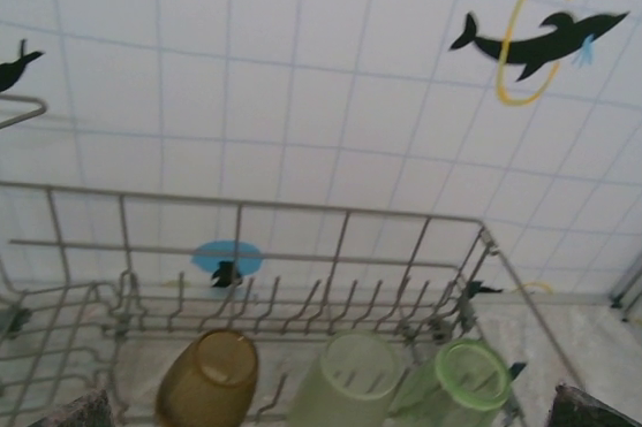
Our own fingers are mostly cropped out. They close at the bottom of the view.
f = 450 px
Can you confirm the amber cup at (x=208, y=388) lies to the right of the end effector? nope
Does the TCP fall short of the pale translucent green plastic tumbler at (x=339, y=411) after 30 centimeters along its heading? nope
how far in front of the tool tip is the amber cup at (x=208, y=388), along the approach 16.2 centimeters in the pointing direction.
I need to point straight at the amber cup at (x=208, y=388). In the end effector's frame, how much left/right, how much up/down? The alignment correction needed for the amber cup at (x=208, y=388) in the gripper frame is 8.3 centimeters to the left and 14.7 centimeters down.
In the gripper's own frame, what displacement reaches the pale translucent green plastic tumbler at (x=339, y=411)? Move 0.7 centimeters to the right, 16.7 centimeters down and 16.2 centimeters forward.
